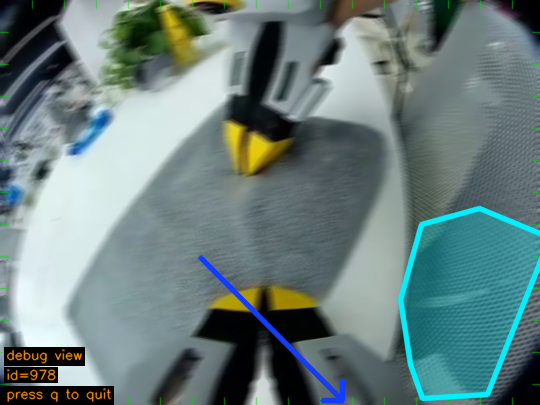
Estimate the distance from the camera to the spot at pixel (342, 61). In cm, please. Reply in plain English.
Measured from the camera, the spot at pixel (342, 61) is 26.7 cm away.
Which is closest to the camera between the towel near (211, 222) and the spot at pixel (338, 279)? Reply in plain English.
The towel near (211, 222) and the spot at pixel (338, 279) differ in depth, and the closer of them is the spot at pixel (338, 279).
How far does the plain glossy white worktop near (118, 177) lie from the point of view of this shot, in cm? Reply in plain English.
The plain glossy white worktop near (118, 177) appears at a camera distance of 23.1 cm.
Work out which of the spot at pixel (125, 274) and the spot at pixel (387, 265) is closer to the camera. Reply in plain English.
Between the spot at pixel (125, 274) and the spot at pixel (387, 265), the one closer to the camera is the spot at pixel (387, 265).
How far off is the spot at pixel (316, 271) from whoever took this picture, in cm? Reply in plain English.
The photo places the spot at pixel (316, 271) at a depth of 12.3 cm.
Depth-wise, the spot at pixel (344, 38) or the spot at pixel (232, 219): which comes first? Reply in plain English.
The spot at pixel (344, 38) and the spot at pixel (232, 219) differ in depth, and the closer of them is the spot at pixel (232, 219).
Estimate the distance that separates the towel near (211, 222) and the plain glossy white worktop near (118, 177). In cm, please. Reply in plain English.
Going straight from the towel near (211, 222) to the plain glossy white worktop near (118, 177) covers 20.1 cm.
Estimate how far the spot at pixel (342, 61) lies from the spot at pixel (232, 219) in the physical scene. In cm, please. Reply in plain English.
Taking depth into account, the spot at pixel (232, 219) and the spot at pixel (342, 61) are 32.1 cm apart.
